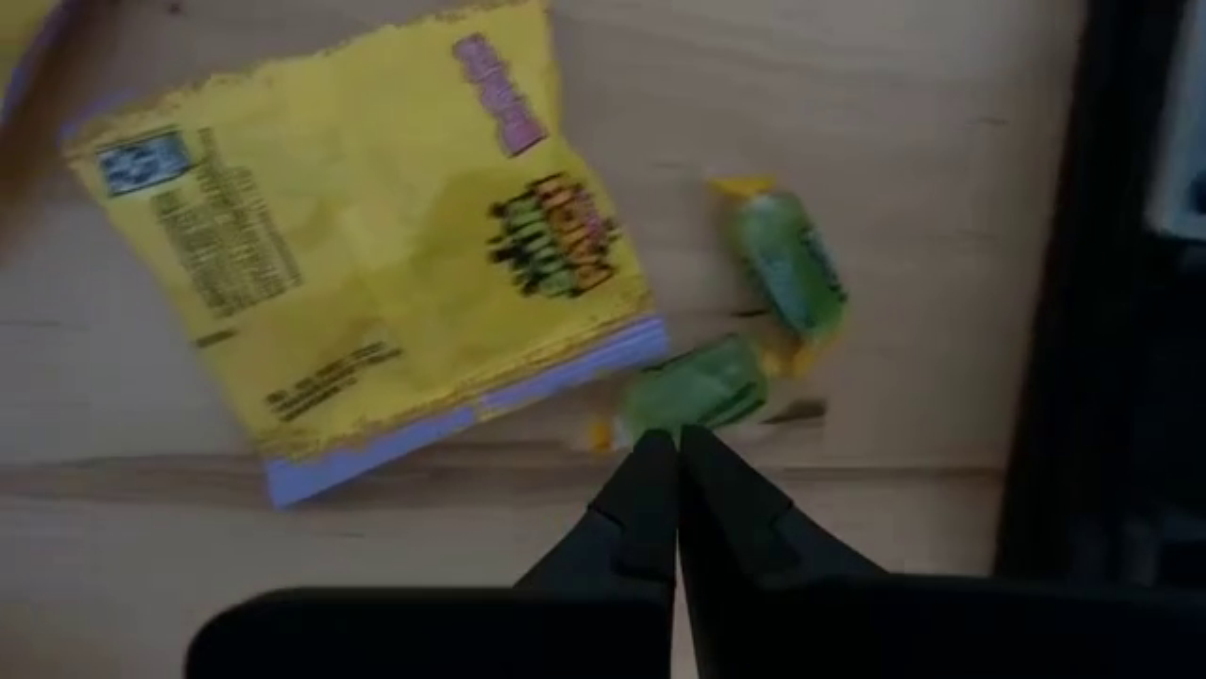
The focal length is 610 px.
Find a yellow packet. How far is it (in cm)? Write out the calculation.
Location: (377, 246)
Edges: (184, 316), (579, 158)
Apparent span = √((579 − 184)² + (316 − 158)²) = 425 px
Physical span ≈ 7.3 cm
Distance from the camera = focal length × physical span ÷ apparent span = 610 × 7.3 ÷ 425 = 10.5 cm
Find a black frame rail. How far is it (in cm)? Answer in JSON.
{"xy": [1131, 283], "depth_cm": 12.8}
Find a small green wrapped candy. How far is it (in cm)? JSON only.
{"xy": [698, 385], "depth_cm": 12.5}
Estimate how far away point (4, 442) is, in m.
0.106
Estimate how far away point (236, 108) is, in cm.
10.1
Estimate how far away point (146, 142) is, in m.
0.099
